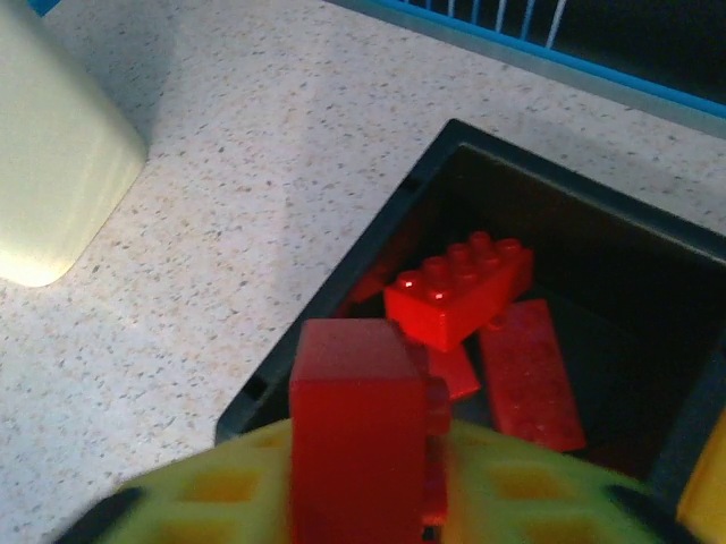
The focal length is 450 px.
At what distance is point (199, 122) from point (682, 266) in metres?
0.283

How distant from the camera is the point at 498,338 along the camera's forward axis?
19.1 cm

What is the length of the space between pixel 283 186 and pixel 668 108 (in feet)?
0.763

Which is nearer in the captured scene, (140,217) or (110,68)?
(140,217)

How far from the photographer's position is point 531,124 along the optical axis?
259 mm

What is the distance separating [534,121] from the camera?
25.9cm

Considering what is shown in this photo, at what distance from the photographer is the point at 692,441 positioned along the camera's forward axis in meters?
0.120

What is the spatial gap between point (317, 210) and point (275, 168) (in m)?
0.043

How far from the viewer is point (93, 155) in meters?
0.251

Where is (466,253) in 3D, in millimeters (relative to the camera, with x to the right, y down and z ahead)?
(44, -10, 193)

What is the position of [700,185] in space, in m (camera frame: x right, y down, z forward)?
(0.177, -0.048, 0.231)

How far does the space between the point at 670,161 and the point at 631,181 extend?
0.026m

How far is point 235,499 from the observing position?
0.071 metres

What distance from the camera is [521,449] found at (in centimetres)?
7.6

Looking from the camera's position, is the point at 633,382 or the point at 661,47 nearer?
the point at 633,382

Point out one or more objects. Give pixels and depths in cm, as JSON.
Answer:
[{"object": "black bin", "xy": [348, 278], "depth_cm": 15.4}]

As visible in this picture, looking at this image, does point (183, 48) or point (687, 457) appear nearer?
point (687, 457)

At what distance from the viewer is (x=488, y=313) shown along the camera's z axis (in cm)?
18.6
